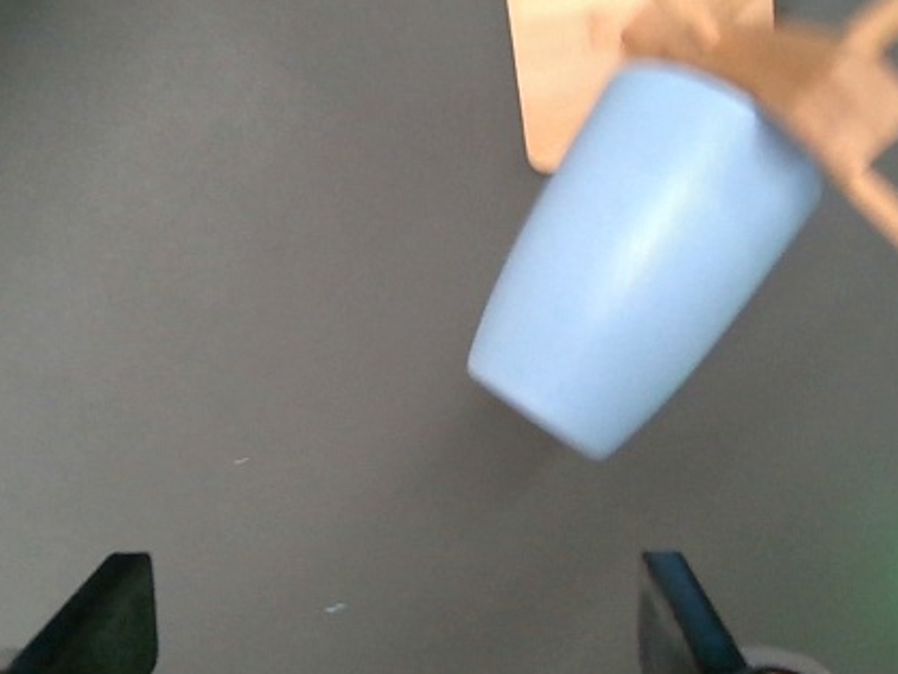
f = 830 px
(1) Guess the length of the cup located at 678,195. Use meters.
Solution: 0.110m
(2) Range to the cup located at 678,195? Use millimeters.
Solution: 230mm
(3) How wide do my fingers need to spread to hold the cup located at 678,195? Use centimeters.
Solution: 6.9cm
